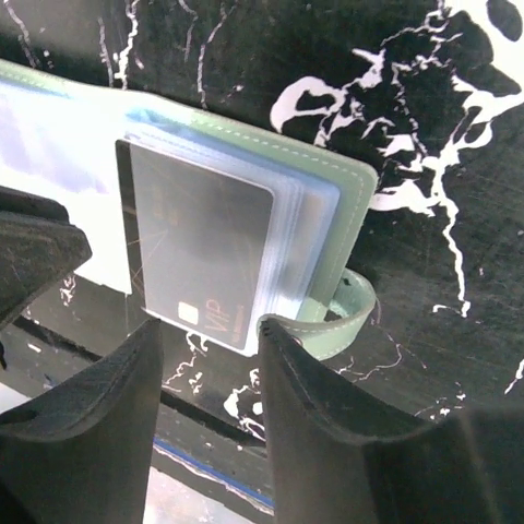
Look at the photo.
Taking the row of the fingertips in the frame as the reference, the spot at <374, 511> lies below it.
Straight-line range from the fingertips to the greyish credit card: 3.9 centimeters.
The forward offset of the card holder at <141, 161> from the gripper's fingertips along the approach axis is 4.6 centimeters.
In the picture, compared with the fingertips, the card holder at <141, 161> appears higher.
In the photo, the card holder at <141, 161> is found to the left of the gripper.
